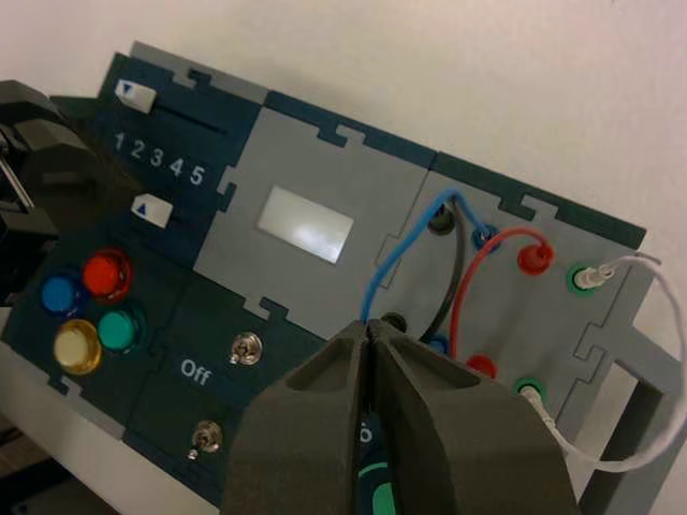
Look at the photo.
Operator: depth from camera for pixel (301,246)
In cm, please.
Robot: Pixel (301,246) sits about 23.6 centimetres away.
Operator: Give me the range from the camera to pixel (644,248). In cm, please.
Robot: It's 27.5 centimetres away.
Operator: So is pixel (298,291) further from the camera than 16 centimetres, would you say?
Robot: yes
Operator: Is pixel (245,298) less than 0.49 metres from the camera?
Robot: yes
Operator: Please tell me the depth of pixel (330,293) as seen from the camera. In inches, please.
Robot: 9.1 inches.
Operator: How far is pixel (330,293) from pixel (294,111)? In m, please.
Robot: My estimate is 0.098 metres.
